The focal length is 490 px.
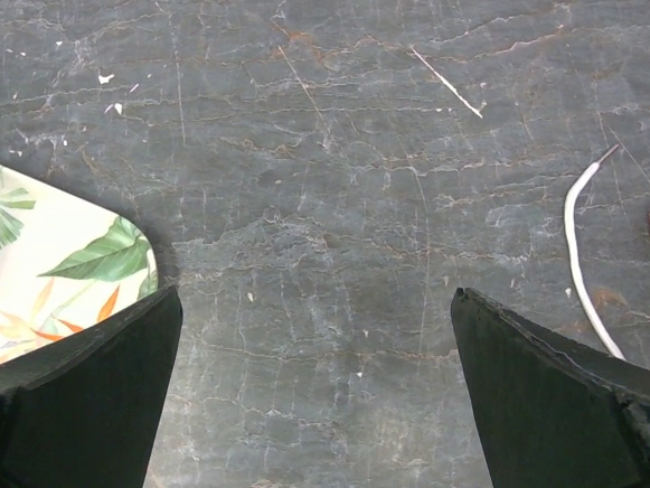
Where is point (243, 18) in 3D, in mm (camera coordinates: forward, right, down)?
(335, -57, -157)

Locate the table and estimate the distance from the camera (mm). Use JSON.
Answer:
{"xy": [351, 196], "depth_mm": 305}

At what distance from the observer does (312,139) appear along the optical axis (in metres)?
0.314

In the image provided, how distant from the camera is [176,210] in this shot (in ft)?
1.009

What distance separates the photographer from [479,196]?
30.2 cm

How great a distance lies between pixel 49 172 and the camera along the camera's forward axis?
0.316 metres

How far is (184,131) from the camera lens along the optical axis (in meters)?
0.319

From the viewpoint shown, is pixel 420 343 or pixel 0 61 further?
pixel 0 61

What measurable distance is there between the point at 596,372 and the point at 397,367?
0.677 ft

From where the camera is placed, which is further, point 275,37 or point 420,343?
point 275,37

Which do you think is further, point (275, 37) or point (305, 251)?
point (275, 37)

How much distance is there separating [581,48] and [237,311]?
0.283 metres

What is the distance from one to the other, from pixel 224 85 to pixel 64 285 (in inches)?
6.48

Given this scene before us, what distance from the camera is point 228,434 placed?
279 mm

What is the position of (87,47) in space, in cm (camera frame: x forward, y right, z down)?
(33.5, -16.6, -13.8)

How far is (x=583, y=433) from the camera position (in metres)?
0.077

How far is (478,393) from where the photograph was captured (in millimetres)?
128

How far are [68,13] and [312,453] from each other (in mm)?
341
